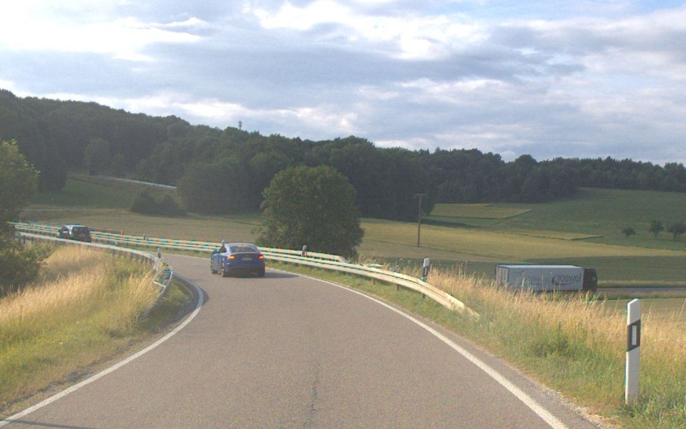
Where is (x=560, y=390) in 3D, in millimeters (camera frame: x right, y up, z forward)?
(2348, -1813, 10514)

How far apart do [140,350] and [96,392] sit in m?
4.62

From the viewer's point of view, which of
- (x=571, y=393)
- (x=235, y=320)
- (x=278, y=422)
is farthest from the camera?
(x=235, y=320)

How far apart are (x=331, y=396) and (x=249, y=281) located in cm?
2777

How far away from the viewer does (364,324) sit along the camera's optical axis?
19.5 meters

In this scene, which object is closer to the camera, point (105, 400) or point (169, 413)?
point (169, 413)

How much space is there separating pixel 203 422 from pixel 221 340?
27.3ft

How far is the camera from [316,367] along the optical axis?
12.9m

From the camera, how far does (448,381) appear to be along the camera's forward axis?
1134 centimetres

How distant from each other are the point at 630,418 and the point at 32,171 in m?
41.0

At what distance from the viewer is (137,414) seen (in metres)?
9.33

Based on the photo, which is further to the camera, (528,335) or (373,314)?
(373,314)

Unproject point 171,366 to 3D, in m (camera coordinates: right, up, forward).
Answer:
(-2.31, -1.96, 13.36)

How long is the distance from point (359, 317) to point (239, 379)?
1001 cm

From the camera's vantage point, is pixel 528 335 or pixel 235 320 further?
pixel 235 320

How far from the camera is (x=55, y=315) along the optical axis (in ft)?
65.7

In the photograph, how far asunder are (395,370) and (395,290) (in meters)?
15.9

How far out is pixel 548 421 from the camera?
857 cm

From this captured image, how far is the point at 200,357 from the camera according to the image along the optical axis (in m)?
14.5

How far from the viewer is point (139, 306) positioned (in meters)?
19.9

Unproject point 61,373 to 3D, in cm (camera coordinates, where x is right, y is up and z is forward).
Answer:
(-352, -190, 1242)

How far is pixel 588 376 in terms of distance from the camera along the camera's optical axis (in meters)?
11.0

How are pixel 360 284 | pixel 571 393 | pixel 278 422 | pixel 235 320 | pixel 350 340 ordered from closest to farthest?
pixel 278 422
pixel 571 393
pixel 350 340
pixel 235 320
pixel 360 284
